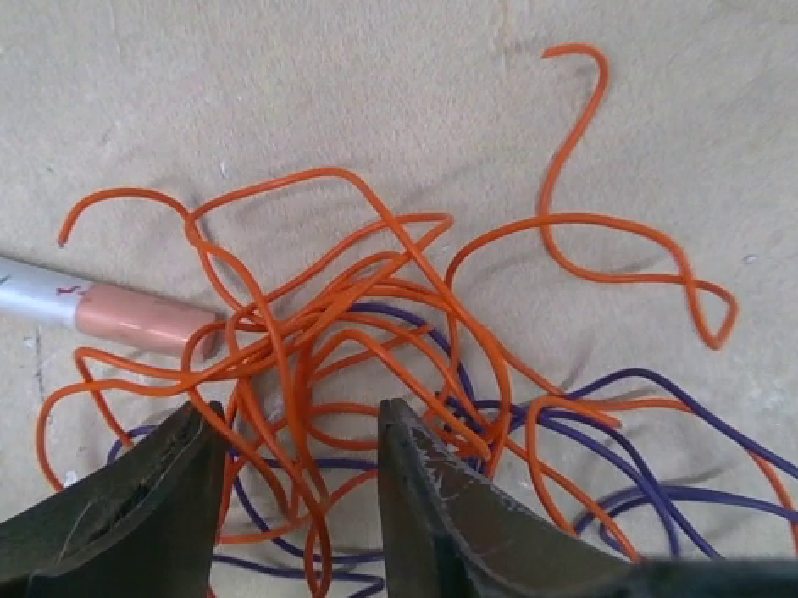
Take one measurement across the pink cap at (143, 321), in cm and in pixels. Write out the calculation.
Physical size ~ 2.7 cm
Edges: (78, 305), (192, 333)
Apparent size = sqrt((192 - 78)**2 + (333 - 305)**2) = 117 px
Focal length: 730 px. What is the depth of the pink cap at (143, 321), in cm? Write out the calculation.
Distance = focal length * physical size / apparent size = 730 * 2.7 / 117 = 16.8 cm
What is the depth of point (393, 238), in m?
0.17
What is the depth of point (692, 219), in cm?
16.9
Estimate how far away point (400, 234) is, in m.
0.17
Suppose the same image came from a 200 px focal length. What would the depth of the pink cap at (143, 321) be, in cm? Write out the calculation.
Distance = focal length * physical size / apparent size = 200 * 2.7 / 117 = 4.6 cm
